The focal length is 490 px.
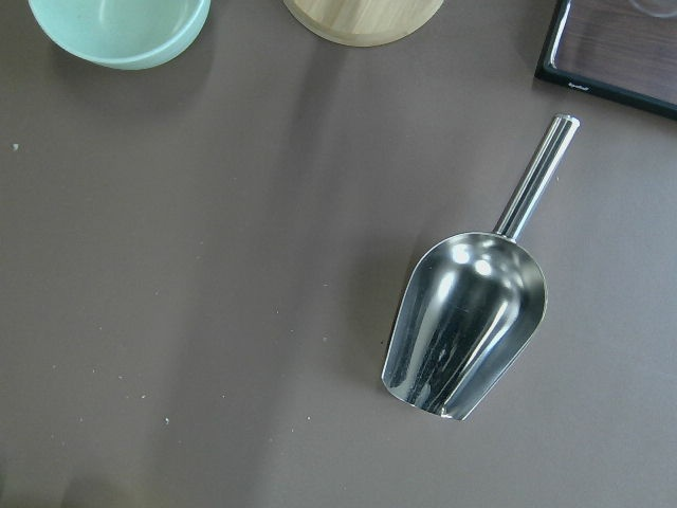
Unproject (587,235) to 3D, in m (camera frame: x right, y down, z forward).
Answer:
(0.196, -0.013, 0.387)

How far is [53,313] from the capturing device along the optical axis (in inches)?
15.61

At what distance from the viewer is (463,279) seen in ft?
1.187

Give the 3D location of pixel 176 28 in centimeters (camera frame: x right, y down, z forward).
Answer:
(-13.2, -18.0, 39.3)

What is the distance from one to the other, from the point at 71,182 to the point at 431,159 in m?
0.294

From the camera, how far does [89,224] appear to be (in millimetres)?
399

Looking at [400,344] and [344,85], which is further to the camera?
[344,85]

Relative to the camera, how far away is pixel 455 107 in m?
0.394

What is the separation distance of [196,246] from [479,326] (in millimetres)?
230

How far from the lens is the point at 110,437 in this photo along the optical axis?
0.391 m

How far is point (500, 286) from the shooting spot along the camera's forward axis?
0.356 m

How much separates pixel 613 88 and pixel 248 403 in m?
0.377

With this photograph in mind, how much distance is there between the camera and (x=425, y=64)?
39.6 centimetres

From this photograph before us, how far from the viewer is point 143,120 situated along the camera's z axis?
1.315 feet

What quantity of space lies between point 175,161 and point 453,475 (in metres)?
0.335

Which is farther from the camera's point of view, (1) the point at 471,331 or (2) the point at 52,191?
(2) the point at 52,191

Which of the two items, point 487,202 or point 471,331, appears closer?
point 471,331

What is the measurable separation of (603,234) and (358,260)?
0.195m

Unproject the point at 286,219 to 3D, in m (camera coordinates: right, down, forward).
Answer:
(-0.043, -0.027, 0.395)

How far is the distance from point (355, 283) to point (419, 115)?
144 millimetres

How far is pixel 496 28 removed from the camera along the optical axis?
0.396m
